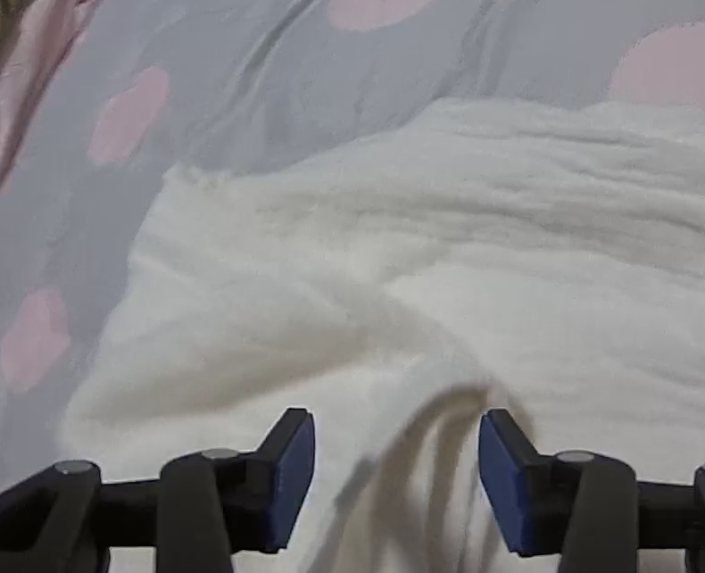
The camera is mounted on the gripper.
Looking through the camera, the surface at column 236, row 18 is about 0.382 m away.
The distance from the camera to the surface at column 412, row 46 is 0.300 m.
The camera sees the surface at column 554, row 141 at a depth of 0.211 m.
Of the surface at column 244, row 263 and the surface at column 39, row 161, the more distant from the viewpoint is the surface at column 39, row 161.
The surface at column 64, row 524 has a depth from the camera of 0.076 m.
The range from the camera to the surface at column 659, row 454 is 0.178 m.
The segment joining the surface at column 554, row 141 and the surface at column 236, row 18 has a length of 0.248 m.
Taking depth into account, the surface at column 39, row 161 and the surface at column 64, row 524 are 0.424 m apart.
